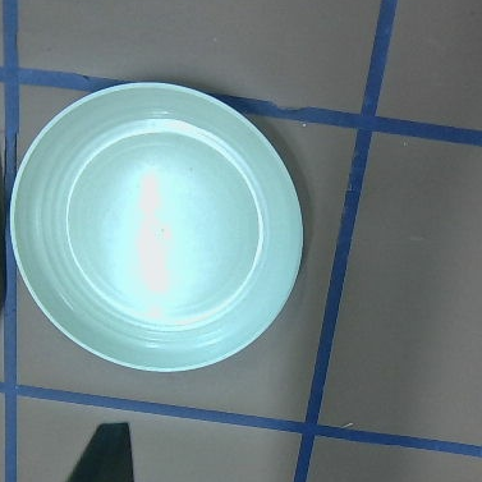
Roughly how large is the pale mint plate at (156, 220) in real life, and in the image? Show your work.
True size ≈ 19.5 cm
Opposite edges: (10, 226), (301, 226)
Apparent size = 301 - 10 = 291 px
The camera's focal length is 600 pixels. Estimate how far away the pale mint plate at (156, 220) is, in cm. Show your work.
Depth = focal length · true size / apparent size = 600 · 19.5 / 291 = 40.2 cm
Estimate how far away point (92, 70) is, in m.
0.39
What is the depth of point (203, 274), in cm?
42.6
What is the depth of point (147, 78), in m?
0.39
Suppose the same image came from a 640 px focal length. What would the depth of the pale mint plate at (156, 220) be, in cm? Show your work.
Depth = focal length · true size / apparent size = 640 · 19.5 / 291 = 42.9 cm
